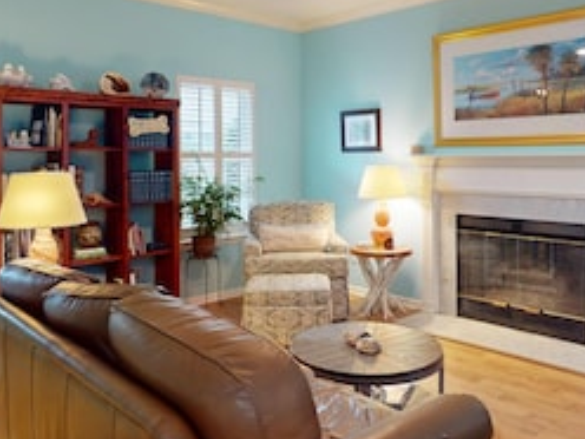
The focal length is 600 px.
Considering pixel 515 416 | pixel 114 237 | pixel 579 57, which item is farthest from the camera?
pixel 114 237

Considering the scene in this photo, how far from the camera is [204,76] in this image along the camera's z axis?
533 cm

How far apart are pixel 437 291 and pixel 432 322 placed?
29cm

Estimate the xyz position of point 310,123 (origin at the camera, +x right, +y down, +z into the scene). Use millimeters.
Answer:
(188, -1003, 6048)

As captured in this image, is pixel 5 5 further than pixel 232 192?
No

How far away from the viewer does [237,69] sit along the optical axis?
556cm

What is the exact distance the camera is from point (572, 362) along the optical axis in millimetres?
3837

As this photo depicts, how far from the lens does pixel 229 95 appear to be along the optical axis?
5.55m

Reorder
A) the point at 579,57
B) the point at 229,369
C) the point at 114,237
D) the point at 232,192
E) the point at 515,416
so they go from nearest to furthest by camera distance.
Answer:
the point at 229,369 < the point at 515,416 < the point at 579,57 < the point at 114,237 < the point at 232,192

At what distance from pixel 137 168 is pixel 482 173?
2.74m

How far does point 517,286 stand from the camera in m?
4.52

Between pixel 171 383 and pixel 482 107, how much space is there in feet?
12.3

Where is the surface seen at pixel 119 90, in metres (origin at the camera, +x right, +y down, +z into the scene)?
(-1.32, -1.00, 4.51)

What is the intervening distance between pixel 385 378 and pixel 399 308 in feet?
8.80

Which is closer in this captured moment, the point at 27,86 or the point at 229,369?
the point at 229,369

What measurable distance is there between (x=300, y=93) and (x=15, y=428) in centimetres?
443

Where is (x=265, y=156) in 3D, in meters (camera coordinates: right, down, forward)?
(-0.26, -0.64, 5.87)

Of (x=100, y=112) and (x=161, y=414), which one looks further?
(x=100, y=112)

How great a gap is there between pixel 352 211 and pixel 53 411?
3.99 metres

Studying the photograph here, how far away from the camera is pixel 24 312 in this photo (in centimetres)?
231

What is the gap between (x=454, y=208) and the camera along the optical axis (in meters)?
4.82

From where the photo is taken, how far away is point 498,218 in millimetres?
4534

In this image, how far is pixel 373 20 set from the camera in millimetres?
5291
